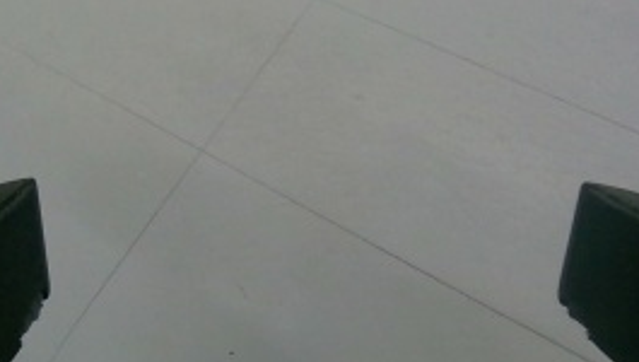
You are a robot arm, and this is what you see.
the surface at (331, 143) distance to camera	21.1 cm
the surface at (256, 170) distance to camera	20.4 cm
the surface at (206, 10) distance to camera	23.5 cm
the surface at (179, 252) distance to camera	18.9 cm
